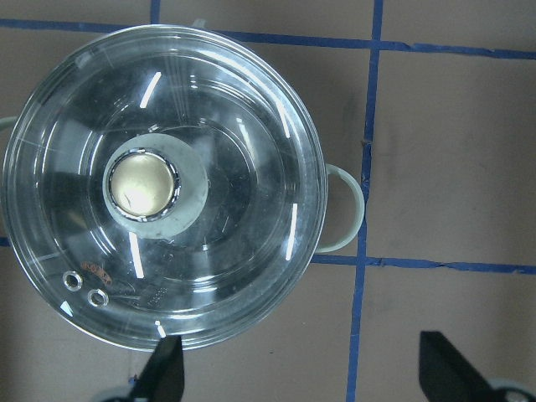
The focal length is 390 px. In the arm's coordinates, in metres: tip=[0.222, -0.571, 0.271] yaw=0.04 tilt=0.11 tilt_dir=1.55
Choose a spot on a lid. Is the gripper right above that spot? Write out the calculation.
Lid: pixel (164, 196)
Where the gripper would land: (285, 281)
Offset right in the picture ≈ -0.074 m
Offset up in the picture ≈ 0.064 m
Picture right, in the arm's axes = (cos(yaw), sin(yaw)) = (cos(0.04), sin(0.04)) = (0.999, 0.040)
Picture up, in the arm's axes = (-sin(yaw), cos(yaw)) = (-0.040, 0.999)
Move = offset right × picture right + offset up × picture up = -0.074 × (0.999, 0.040) + 0.064 × (-0.040, 0.999) = (-0.076, 0.061) m
Goal = tip + move = (0.222, -0.571) + (-0.076, 0.061) = (0.146, -0.510) m
Distance to move = √((-0.076)² + 0.061²) = 0.097 m
Lined up (within 0.02 m)? 0.097 ≥ 0.02, so no
